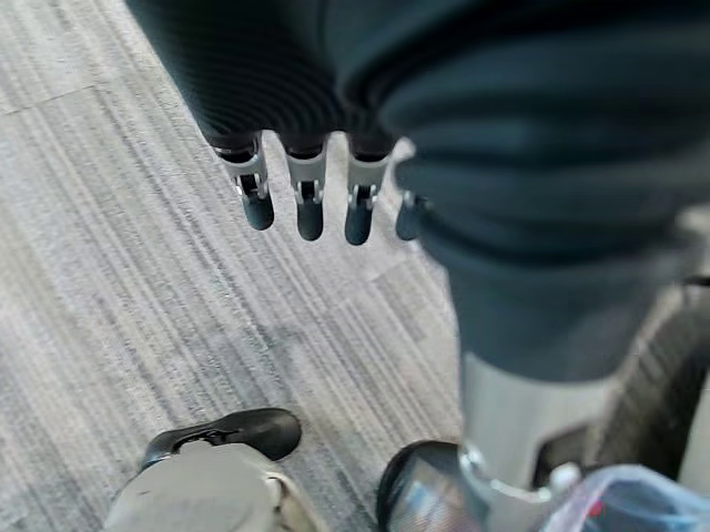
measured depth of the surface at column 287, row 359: 46 cm
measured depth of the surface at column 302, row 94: 7 cm
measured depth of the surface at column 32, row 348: 39 cm
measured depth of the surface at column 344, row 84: 6 cm
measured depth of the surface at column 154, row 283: 43 cm
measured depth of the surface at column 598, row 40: 4 cm
